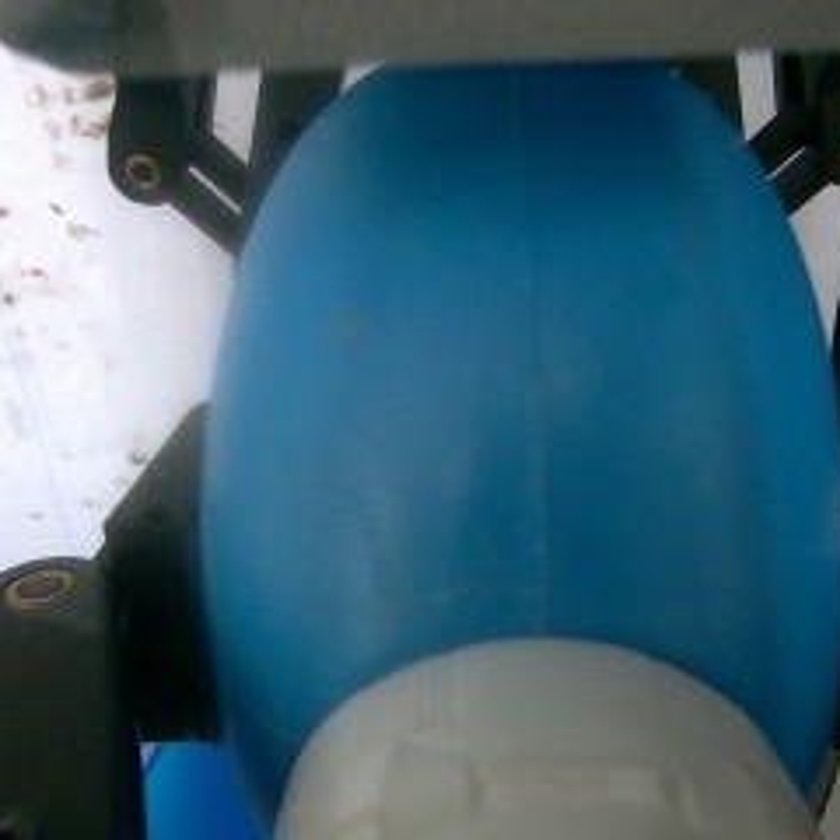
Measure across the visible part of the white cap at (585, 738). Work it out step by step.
Actual size ≈ 3.4 cm
Edges: (313, 738), (761, 738)
Size in the image = 761 - 313 = 448 px
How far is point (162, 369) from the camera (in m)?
0.29
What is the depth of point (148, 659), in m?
0.08
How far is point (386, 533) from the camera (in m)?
0.06
